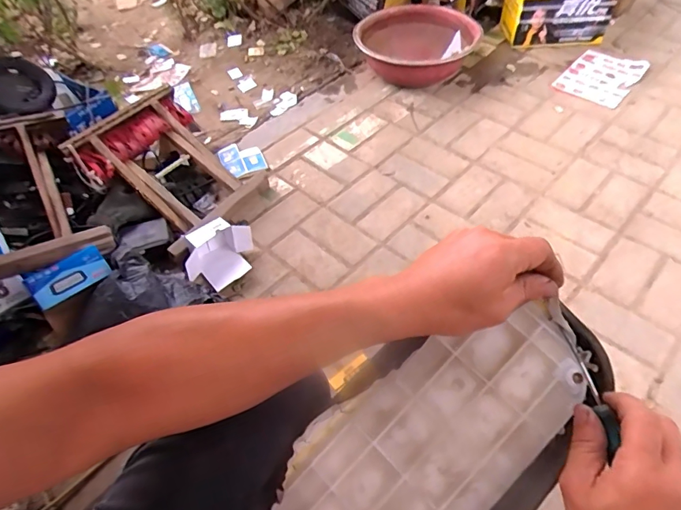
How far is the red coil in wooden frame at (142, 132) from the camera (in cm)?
112.7
